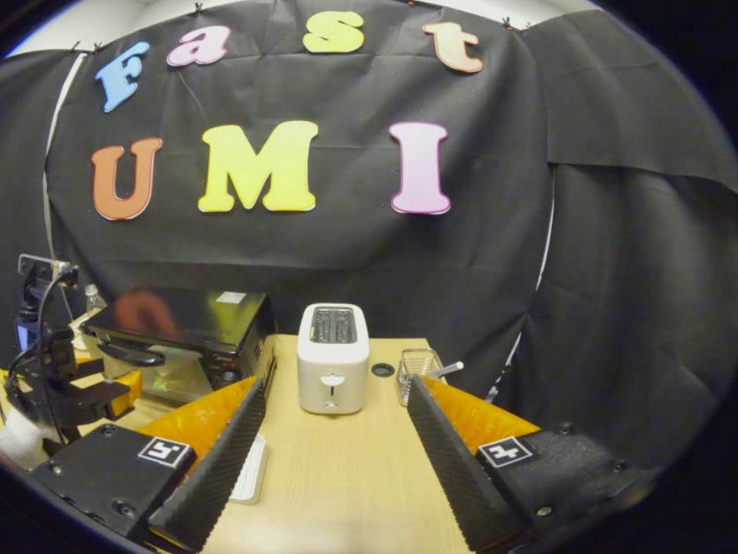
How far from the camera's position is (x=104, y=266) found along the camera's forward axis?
2.032 ft

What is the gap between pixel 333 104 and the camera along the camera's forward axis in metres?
0.628

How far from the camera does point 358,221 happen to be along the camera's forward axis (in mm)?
705

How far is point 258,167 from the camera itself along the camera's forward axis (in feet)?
2.118

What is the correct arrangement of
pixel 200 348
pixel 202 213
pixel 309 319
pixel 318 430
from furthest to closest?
1. pixel 202 213
2. pixel 309 319
3. pixel 318 430
4. pixel 200 348

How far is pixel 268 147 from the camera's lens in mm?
636

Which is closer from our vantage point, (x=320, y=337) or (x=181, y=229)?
(x=320, y=337)

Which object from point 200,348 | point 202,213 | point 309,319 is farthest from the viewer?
point 202,213

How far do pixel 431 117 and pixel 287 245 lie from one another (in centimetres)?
56.4

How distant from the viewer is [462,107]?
646mm

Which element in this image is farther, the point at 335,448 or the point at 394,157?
the point at 394,157

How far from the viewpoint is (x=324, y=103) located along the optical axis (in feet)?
2.048

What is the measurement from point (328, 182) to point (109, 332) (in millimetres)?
615

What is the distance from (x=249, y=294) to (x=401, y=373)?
1.148 ft

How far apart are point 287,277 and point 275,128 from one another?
0.460m

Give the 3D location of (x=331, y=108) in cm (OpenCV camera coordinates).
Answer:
(-8.1, -51.0, 63.1)

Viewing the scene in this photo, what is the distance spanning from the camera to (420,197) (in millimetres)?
706

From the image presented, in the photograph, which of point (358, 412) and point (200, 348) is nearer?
point (200, 348)

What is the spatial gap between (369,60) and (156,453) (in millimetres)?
952

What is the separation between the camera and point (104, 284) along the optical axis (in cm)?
62.4

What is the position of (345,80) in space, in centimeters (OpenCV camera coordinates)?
(-3.8, -62.1, 61.1)

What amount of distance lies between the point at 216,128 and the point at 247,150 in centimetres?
13.1

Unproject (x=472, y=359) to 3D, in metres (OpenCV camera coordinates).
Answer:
(0.354, 0.309, 0.872)
